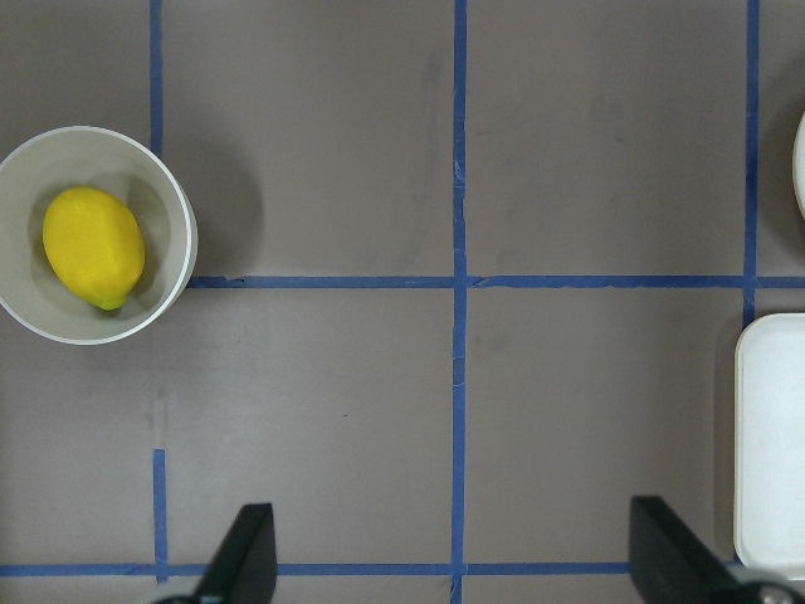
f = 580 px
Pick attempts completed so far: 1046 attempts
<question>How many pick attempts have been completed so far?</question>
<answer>1046 attempts</answer>
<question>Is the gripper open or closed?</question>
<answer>It is open.</answer>
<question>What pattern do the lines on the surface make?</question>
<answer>A grid</answer>
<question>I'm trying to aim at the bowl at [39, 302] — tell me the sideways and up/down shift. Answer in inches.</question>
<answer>left 11.2 inches; up 1.2 inches</answer>
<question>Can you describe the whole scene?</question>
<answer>A grey-brown surface is marked with lines of blue tape, and a white bowl holding a yellow lemon sits at the left. On the right, a white tray and the edge of another white object are partly in view. Two dark gripper fingers show at the bottom of the photo.</answer>
